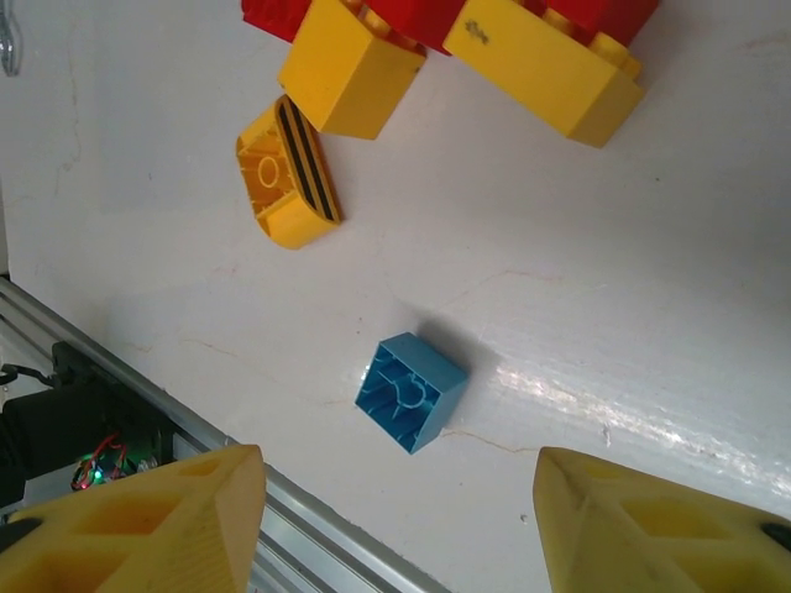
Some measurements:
tool tip to the small blue lego @ 410,391:
10.1 cm.
